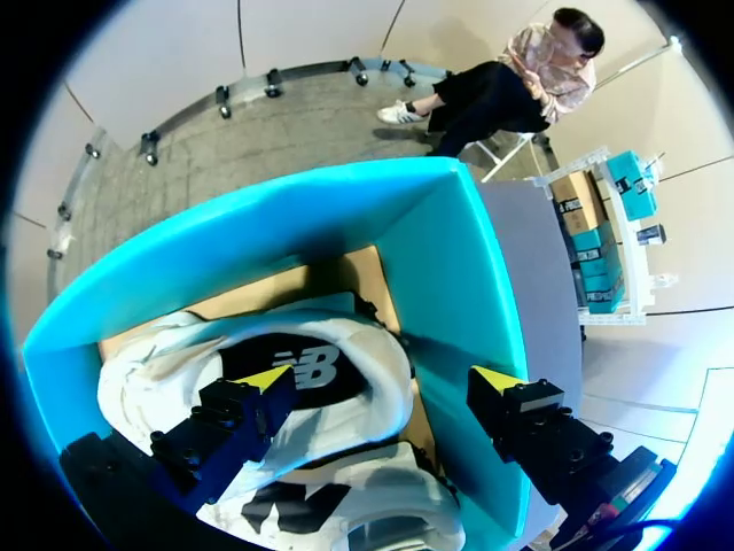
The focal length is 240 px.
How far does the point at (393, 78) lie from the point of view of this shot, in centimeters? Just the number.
119.0
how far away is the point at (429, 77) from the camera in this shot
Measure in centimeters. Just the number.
127.3
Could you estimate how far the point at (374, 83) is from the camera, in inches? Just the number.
45.1
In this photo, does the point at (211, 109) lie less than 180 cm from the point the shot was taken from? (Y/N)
Y
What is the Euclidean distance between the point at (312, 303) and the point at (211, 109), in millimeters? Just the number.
1523
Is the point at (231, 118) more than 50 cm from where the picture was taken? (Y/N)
Y
